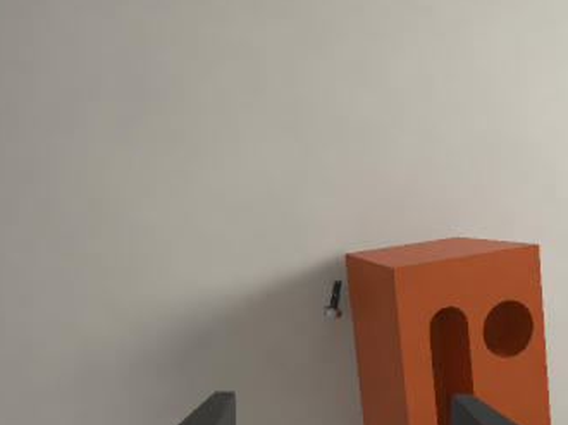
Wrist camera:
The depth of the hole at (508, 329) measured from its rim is 0.019 meters.
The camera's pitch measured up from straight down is 9°.
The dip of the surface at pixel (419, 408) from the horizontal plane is 0°.
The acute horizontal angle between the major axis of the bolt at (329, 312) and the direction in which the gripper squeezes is 81°.
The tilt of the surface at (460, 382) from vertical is 0°.
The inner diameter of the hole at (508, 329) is 0.031 meters.
